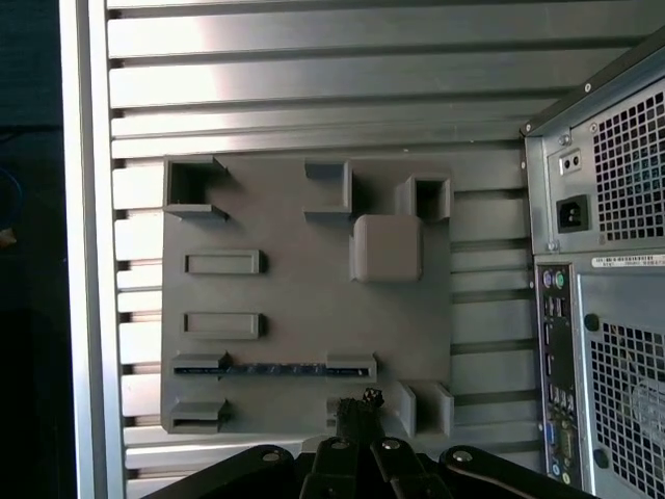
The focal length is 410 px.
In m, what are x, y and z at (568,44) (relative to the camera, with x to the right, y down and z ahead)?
(0.192, -0.171, 0.329)

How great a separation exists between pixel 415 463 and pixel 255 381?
22.1cm

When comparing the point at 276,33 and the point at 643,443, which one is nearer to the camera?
the point at 643,443

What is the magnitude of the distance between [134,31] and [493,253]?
33.3 cm

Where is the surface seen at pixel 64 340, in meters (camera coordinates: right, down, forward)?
(-0.726, 0.233, 1.111)

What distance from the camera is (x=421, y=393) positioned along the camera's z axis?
30.6 centimetres

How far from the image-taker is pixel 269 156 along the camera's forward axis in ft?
1.04

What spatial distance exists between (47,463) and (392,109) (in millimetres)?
1306

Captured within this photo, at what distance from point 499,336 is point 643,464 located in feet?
0.39

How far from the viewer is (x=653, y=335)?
7.95 inches

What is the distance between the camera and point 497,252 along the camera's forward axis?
32.3 centimetres

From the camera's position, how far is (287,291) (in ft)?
1.02

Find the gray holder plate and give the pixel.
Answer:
[300, 280]

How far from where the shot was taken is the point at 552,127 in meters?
0.29

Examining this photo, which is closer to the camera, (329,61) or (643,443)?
(643,443)

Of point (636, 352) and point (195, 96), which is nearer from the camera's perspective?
point (636, 352)

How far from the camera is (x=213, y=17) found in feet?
1.06

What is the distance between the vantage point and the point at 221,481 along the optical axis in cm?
9.3
